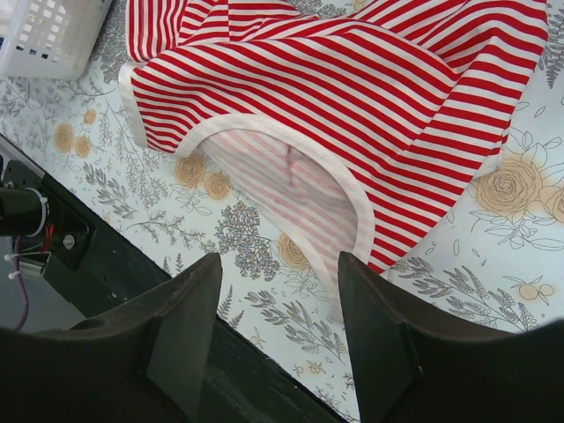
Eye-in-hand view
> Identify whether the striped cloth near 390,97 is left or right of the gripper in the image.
right
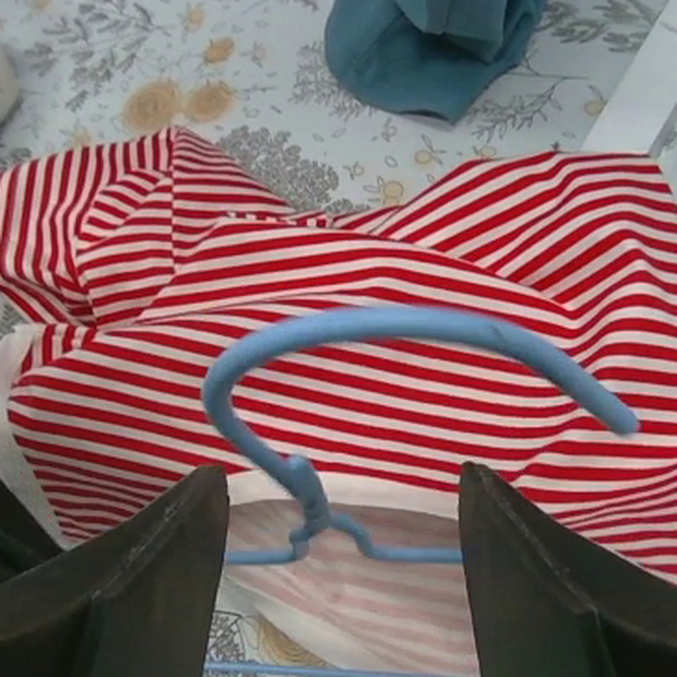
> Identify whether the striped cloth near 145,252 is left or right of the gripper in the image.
left
